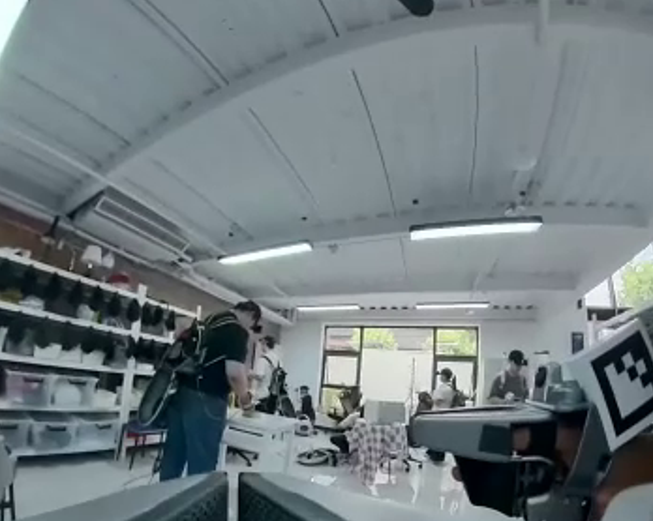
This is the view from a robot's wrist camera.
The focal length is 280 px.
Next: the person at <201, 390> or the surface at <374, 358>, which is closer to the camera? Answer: the person at <201, 390>
